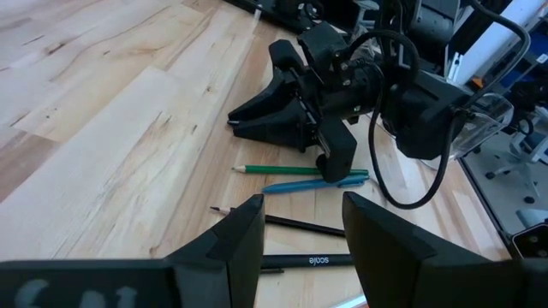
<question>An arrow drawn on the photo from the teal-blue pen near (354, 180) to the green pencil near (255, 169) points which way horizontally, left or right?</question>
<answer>left</answer>
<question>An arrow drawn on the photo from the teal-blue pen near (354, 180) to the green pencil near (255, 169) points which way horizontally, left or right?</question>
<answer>left</answer>
